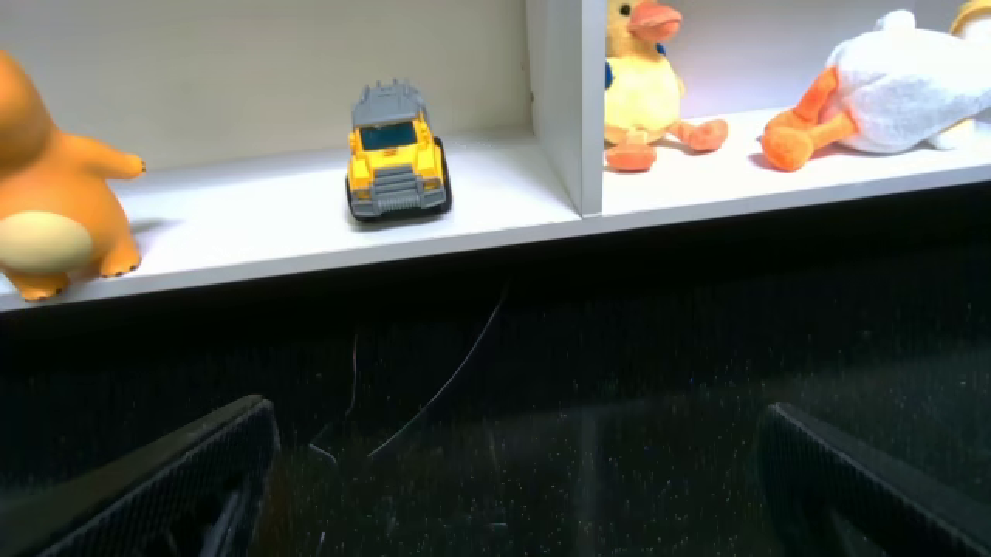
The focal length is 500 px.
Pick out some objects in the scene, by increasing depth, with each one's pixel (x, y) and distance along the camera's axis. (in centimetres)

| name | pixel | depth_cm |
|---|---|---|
| orange dinosaur figurine | [59, 212] | 26.8 |
| yellow toy truck | [397, 163] | 29.1 |
| white plush duck | [898, 85] | 29.8 |
| yellow plush duck | [644, 95] | 34.0 |

